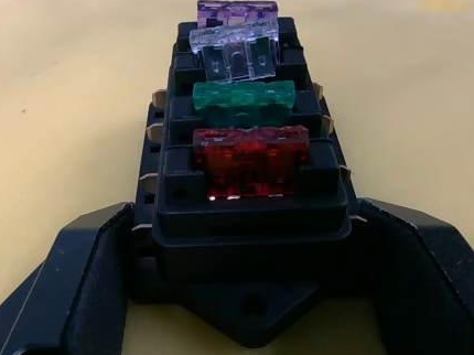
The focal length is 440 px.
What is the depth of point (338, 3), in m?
0.19
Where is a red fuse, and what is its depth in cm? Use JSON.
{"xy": [245, 163], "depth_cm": 8.4}
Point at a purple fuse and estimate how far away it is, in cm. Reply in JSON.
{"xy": [216, 12], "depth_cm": 11.7}
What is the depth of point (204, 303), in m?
0.08
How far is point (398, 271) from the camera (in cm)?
7.7
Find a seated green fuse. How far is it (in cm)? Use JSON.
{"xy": [240, 105], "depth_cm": 9.5}
